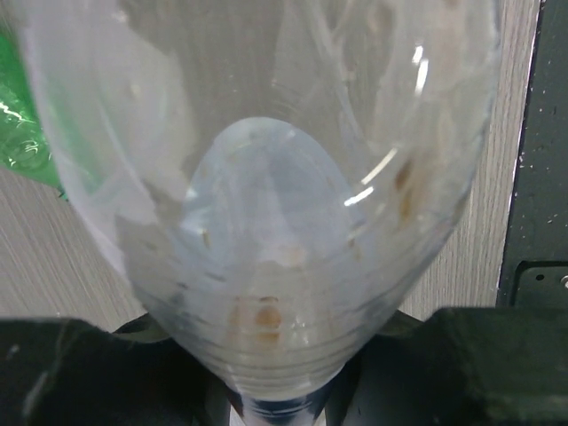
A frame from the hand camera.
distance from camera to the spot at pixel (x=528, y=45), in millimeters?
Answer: About 224 mm from the camera.
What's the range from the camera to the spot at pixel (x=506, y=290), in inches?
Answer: 12.1 in.
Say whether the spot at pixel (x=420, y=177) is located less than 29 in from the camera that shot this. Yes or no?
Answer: yes
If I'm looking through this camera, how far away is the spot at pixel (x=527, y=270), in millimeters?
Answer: I'd estimate 294 mm.
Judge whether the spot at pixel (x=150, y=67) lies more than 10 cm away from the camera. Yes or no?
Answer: yes
